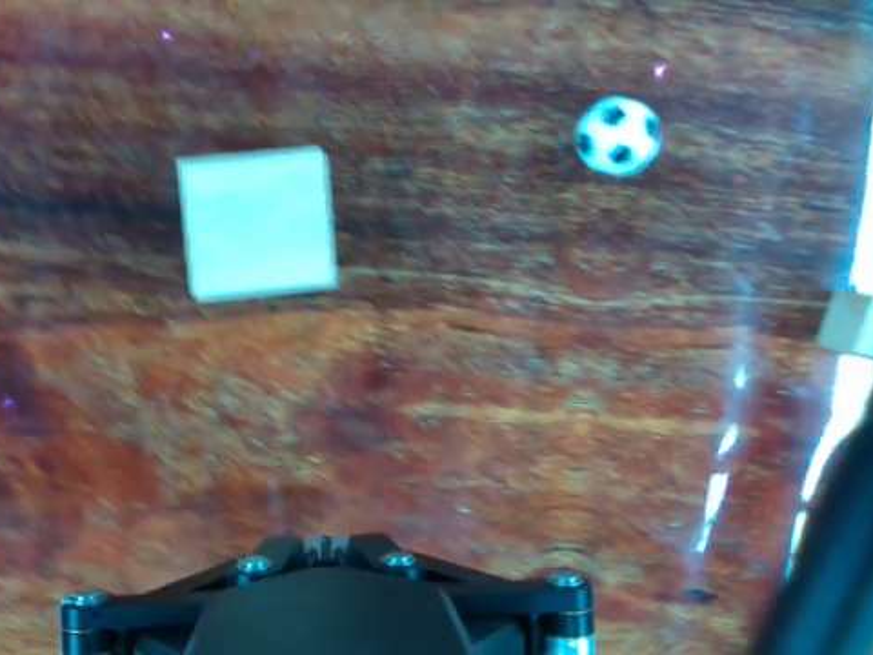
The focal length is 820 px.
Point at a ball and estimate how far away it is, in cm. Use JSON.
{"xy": [619, 128], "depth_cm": 38.1}
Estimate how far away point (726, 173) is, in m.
0.420
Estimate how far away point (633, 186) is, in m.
0.417
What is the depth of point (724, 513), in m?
0.436
